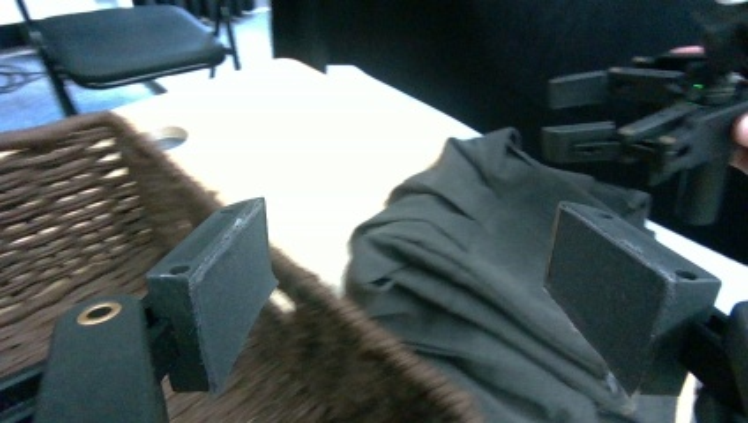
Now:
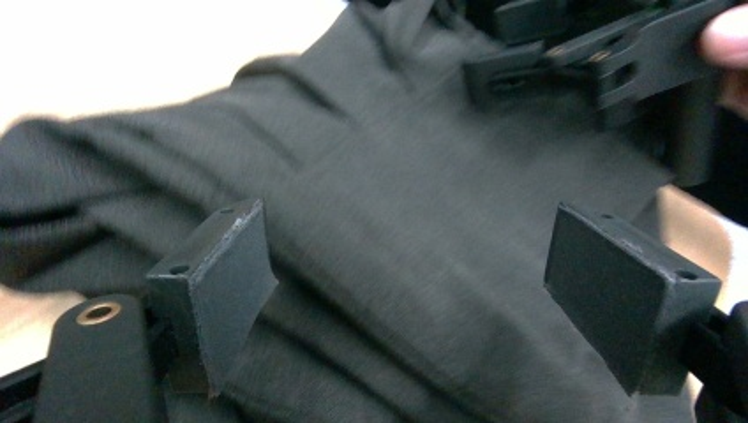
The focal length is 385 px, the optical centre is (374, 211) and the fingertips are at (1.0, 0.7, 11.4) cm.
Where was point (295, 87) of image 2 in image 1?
[438, 199]
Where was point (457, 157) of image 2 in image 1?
[533, 237]
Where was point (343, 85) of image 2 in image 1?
[460, 195]
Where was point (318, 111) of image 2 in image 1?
[457, 214]
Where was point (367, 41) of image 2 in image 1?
[469, 167]
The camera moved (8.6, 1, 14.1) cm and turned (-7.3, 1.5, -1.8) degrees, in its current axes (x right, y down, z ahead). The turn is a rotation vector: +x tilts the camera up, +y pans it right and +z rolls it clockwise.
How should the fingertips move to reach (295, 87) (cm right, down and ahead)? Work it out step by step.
Match in image 1: (438, 199)
Lens distortion: small
Corrected for the turn = (438, 199) rotated by (7.3, -1.5, 1.8) degrees = (429, 151)
Disparity in x = 429 − 295 = 134 px
Pixels from centre = 429 − 374 = 55 px
Depth = (focal length × move right − pixels from centre × move ahead) / disparity = (385 × 8.6 − 55 × 14.1) / 134 = (3311 − 775.5) / 134 = 2535.5 / 134 = 18.9 cm
Right of the camera = (x − centre x) × depth / focal length = (295 − 374) × 18.9 / 385 = -3.9 cm
Down from the camera = (y − centre y) × depth / focal length = (87 − 211) × 18.9 / 385 = -6.1 cm
Offset = (right, down, depth) − fingertips = (-3.9, -6.1, 18.9) − (1.0, 0.7, 11.4) = (-4.9, -6.8, 7.5) cm
Between the fingers? no
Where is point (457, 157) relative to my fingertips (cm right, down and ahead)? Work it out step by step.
Match in image 1: (533, 237)
Lens distortion: small
Corrected for the turn = (533, 237) rotated by (7.3, -1.5, 1.8) degrees = (521, 193)
Disparity in x = 521 − 457 = 64 px
Pixels from centre = 521 − 374 = 147 px
Depth = (focal length × move right − pixels from centre × move ahead) / disparity = (385 × 8.6 − 147 × 14.1) / 64 = (3311 − 2072.7) / 64 = 1238.3 / 64 = 19.3 cm
Right of the camera = (x − centre x) × depth / focal length = (457 − 374) × 19.3 / 385 = 4.2 cm
Down from the camera = (y − centre y) × depth / focal length = (157 − 211) × 19.3 / 385 = -2.7 cm
Offset = (right, down, depth) − fingertips = (4.2, -2.7, 19.3) − (1.0, 0.7, 11.4) = (3.2, -3.4, 7.9) cm
Between the fingers? no
